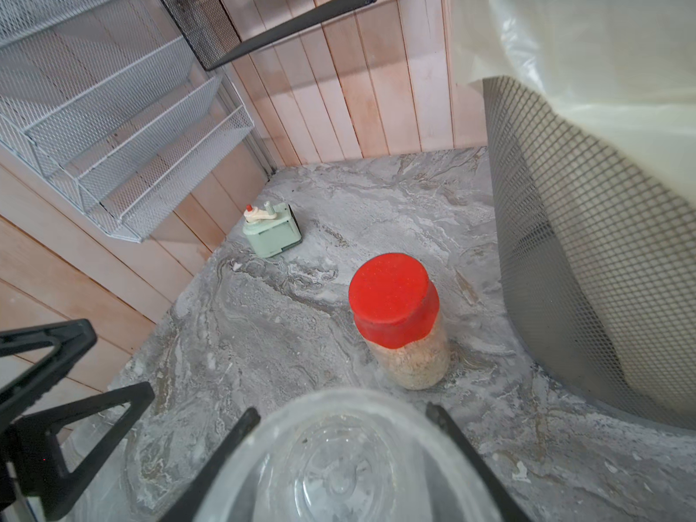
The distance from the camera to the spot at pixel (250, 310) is 471 millimeters.
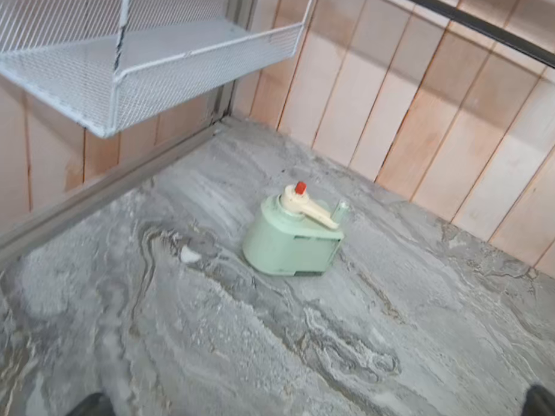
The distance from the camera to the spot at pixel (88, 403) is 93 millimeters.
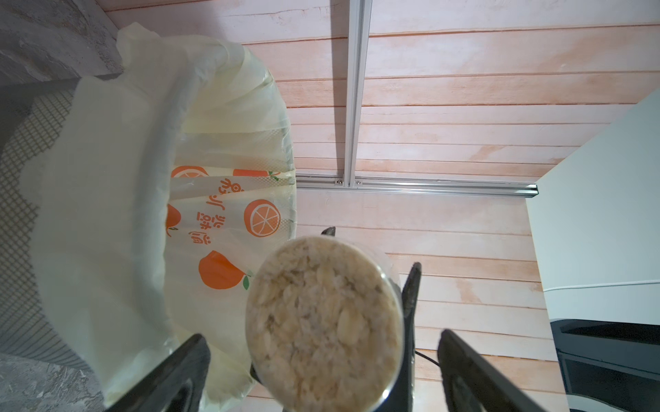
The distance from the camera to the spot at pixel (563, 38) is 367 millimeters.
